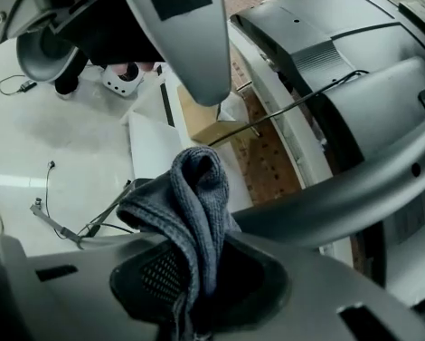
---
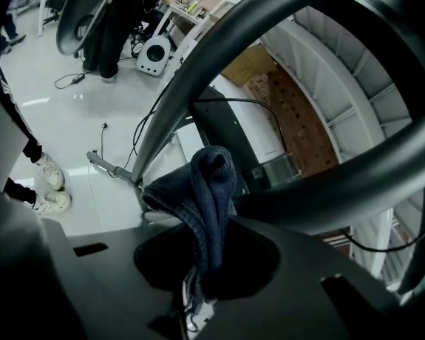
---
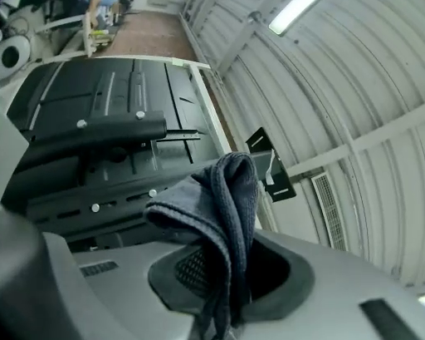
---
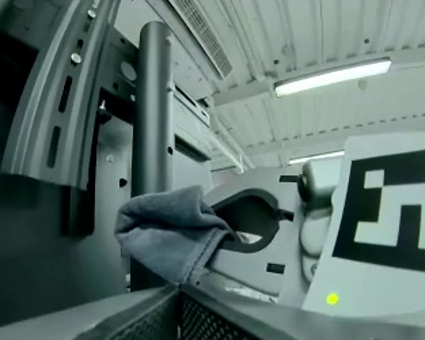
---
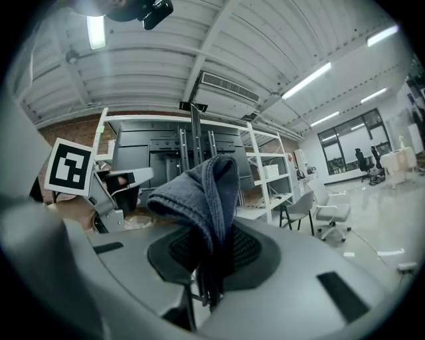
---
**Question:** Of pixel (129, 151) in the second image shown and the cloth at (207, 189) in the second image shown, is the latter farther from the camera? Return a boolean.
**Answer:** false

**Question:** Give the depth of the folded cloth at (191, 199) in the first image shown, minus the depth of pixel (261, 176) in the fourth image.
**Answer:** -92 millimeters

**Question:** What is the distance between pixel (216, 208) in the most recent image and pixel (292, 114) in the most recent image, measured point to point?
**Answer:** 3893 millimeters

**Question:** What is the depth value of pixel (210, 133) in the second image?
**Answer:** 201 millimeters

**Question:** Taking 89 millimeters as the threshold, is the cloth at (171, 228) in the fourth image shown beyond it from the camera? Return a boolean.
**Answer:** true

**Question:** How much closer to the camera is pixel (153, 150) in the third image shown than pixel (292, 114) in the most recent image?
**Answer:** 2305 millimeters

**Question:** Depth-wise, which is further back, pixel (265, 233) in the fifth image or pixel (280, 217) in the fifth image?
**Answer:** pixel (280, 217) in the fifth image

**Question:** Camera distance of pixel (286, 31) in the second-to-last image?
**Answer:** 1704 millimeters

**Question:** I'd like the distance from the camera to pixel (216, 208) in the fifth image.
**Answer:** 74 millimeters

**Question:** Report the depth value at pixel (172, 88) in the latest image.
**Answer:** 1492 millimeters

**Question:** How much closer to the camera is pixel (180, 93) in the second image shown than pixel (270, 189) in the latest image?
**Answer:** 2097 millimeters

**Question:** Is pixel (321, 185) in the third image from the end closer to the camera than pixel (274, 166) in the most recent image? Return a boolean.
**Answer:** true

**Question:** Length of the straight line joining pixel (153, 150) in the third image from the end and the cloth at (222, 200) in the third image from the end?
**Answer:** 192 millimeters

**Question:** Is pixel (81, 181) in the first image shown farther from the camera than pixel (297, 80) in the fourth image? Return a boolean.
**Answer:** false

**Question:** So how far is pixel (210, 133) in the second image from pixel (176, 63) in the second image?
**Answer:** 2041 millimeters

